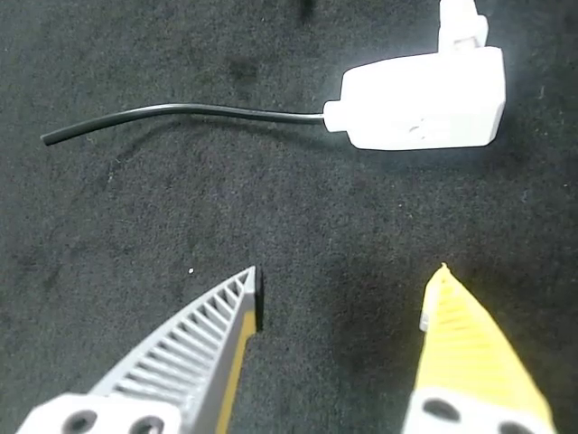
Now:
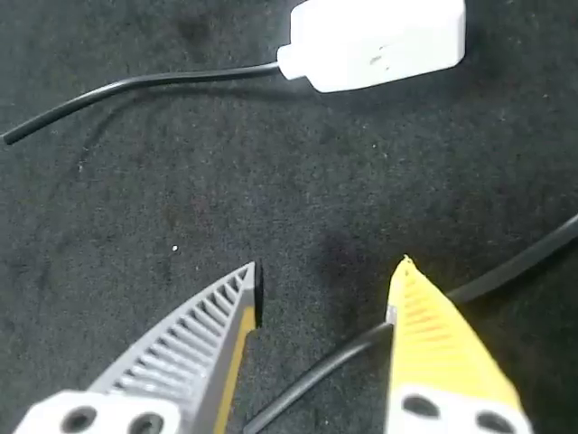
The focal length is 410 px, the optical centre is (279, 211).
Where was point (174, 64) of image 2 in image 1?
[219, 98]
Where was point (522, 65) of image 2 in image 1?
[546, 155]
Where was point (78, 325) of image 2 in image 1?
[78, 332]
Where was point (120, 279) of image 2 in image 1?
[130, 293]
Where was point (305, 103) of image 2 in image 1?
[340, 155]
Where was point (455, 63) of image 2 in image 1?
[486, 143]
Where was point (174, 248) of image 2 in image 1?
[190, 270]
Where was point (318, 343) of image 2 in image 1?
[321, 387]
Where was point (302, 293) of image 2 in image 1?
[311, 335]
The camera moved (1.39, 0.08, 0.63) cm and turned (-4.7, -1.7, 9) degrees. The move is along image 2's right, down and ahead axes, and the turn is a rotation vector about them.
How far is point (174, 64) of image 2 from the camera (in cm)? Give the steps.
Match in image 1: (219, 98)
Lens distortion: small
Corrected for the turn = (219, 98) rotated by (4.7, 1.7, -9) degrees = (210, 72)
Disparity in x = 210 - 174 = 36 px
Pixels from centre = 210 - 279 = -69 px
Depth = (focal length * move right - pixels from centre * move ahead) / disparity = (410 * 1.39 - (-69) * 0.63) / 36 = (569.9 - (-43.47)) / 36 = 613.37 / 36 = 17.0 cm
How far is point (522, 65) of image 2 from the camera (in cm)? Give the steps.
Match in image 1: (546, 155)
Lens distortion: small
Corrected for the turn = (546, 155) rotated by (4.7, 1.7, -9) degrees = (554, 75)
Disparity in x = 554 - 522 = 32 px
Pixels from centre = 554 - 279 = 275 px
Depth = (focal length * move right - pixels from centre * move ahead) / disparity = (410 * 1.39 - 275 * 0.63) / 32 = (569.9 - 173.25) / 32 = 396.65 / 32 = 12.4 cm
